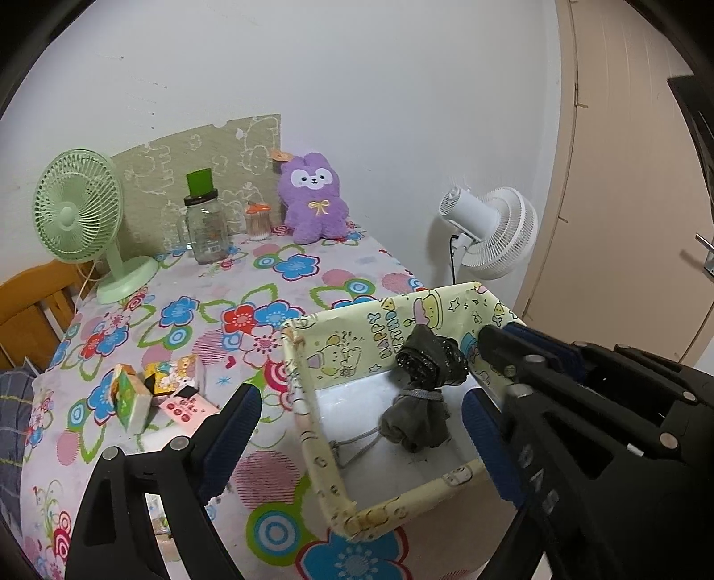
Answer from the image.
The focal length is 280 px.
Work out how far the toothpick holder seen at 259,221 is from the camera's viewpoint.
538 millimetres.
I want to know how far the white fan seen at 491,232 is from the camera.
657 millimetres.
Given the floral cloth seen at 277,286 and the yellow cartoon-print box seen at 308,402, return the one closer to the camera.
The yellow cartoon-print box.
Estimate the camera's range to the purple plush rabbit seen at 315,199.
516 millimetres.
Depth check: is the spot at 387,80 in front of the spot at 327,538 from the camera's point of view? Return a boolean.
False
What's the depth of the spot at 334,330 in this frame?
219 millimetres.
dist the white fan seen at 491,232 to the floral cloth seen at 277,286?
565 millimetres.
